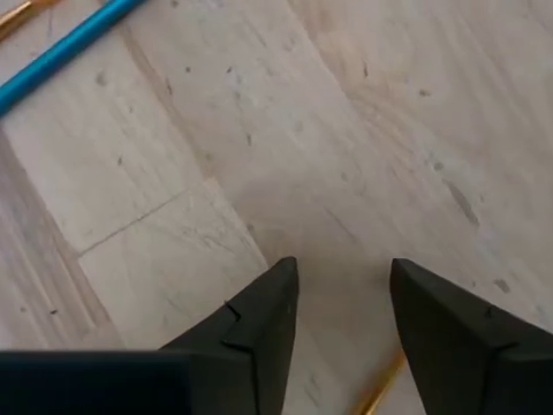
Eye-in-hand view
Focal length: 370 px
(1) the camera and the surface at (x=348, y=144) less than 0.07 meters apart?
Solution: No
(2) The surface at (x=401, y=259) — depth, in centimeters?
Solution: 10
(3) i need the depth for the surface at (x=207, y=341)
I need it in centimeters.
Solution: 6
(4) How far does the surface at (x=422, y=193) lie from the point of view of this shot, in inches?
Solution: 4
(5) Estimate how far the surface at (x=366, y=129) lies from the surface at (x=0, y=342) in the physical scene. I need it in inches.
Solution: 4
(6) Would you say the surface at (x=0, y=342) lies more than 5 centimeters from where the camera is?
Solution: Yes
